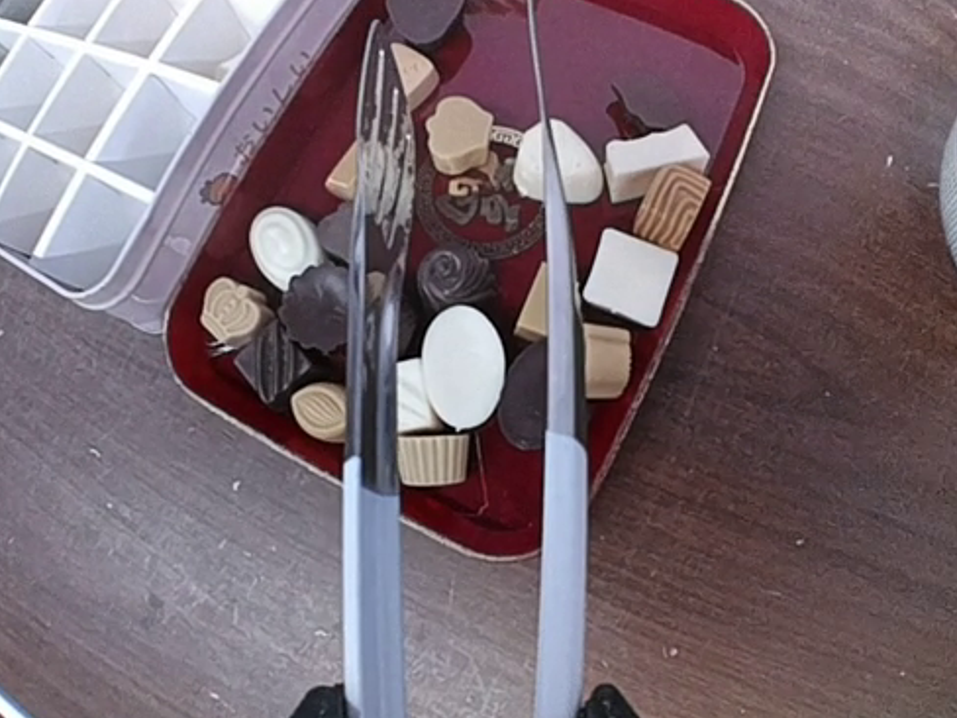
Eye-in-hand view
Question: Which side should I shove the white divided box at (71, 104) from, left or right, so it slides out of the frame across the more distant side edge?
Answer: Left.

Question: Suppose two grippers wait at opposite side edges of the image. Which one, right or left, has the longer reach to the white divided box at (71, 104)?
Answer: Right.

